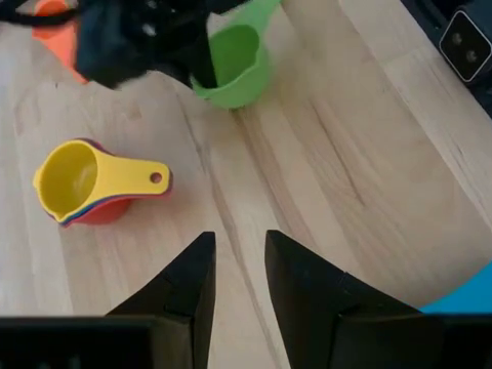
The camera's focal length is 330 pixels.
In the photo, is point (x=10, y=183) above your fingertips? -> yes
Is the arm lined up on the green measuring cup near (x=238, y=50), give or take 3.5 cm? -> no
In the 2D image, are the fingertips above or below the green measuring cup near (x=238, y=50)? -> below
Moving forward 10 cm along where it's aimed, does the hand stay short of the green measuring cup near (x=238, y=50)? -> yes
